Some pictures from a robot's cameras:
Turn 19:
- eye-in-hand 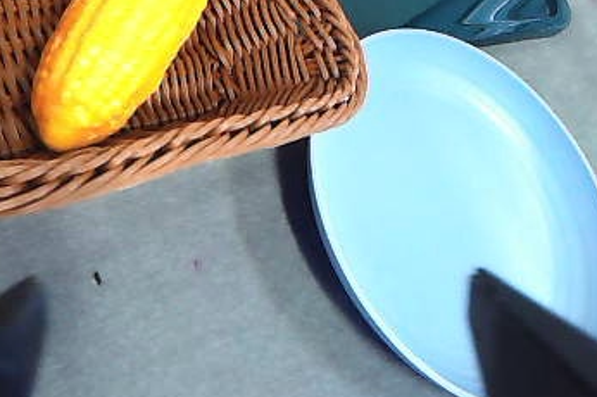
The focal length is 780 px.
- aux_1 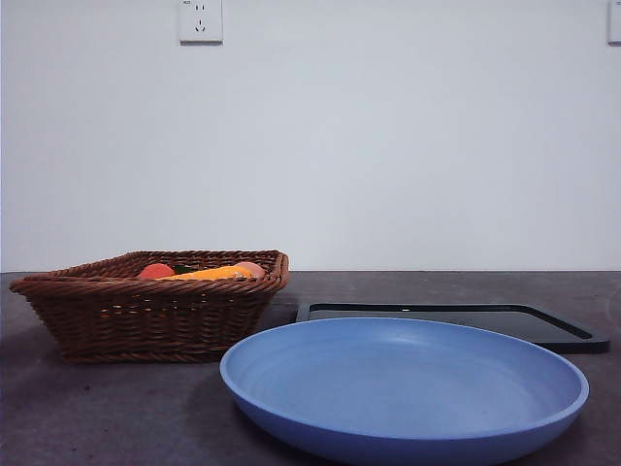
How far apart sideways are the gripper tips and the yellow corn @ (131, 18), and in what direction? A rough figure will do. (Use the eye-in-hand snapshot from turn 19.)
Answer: The left/right gap between the gripper fingers and the yellow corn @ (131, 18) measures 5 centimetres left.
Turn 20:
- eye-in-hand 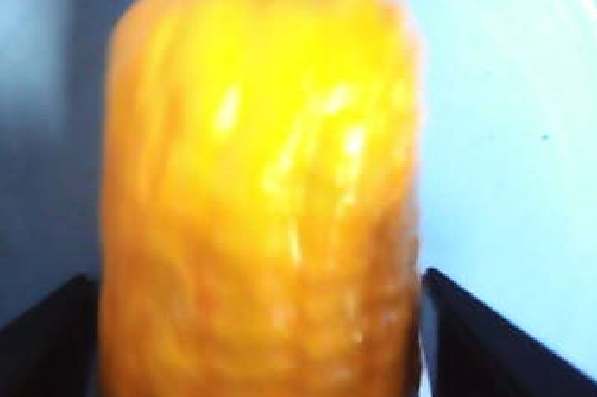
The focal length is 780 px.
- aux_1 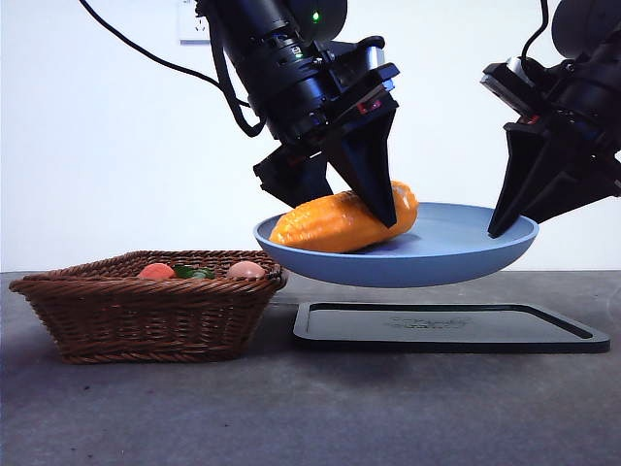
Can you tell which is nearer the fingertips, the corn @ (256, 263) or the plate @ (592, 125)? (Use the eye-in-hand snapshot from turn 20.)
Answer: Of the two candidates, the corn @ (256, 263) and the plate @ (592, 125), the one nearest the TCP is the corn.
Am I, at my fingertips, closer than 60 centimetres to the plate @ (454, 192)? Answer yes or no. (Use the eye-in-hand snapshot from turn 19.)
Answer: Yes.
